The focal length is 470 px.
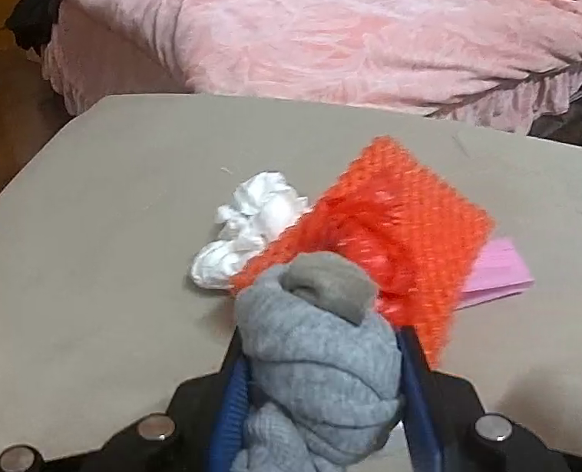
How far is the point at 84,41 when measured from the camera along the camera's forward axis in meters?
1.100

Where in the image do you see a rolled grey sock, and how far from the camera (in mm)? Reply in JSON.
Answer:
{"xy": [314, 406], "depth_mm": 96}

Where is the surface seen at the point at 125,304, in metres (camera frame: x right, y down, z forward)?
(-0.102, 0.042, 0.276)

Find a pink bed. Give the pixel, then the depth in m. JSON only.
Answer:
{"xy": [360, 14], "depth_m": 0.704}

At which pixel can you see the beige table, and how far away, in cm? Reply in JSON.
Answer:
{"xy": [14, 337], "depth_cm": 25.1}

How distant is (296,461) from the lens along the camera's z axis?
9.8cm

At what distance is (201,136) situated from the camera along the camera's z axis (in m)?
0.430

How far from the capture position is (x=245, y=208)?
277 millimetres

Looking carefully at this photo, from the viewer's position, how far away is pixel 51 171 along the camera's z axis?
1.275 feet

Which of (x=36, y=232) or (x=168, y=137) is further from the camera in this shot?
(x=168, y=137)

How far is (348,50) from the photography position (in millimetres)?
658

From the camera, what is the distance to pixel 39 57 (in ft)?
5.693

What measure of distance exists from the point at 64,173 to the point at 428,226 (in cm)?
31.2

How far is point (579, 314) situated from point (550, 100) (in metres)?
0.995

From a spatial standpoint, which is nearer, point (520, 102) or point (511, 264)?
point (511, 264)

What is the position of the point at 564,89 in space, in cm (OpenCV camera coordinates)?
(72.6, -39.3, 106.6)

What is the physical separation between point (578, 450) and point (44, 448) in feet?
0.905

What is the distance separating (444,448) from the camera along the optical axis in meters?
0.074

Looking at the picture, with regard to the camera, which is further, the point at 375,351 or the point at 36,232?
the point at 36,232

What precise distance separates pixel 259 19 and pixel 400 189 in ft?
1.627
